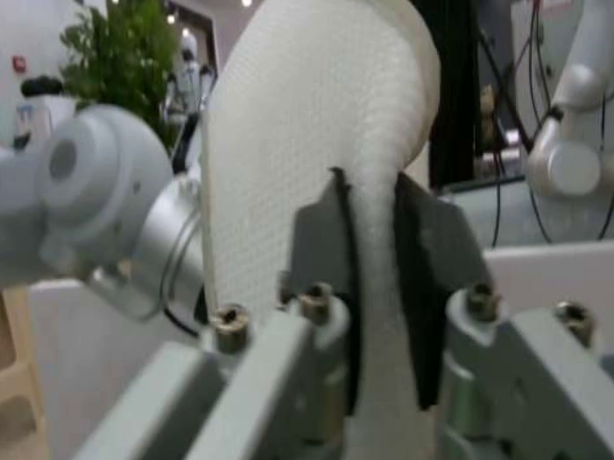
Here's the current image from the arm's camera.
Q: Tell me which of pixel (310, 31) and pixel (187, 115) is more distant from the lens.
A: pixel (187, 115)
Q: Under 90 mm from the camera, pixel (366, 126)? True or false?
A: False.
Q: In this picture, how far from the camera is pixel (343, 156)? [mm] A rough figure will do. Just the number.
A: 139
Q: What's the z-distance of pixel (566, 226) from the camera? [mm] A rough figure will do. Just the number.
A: 940
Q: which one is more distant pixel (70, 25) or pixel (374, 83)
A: pixel (70, 25)
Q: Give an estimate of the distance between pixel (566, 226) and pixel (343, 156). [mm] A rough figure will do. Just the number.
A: 989
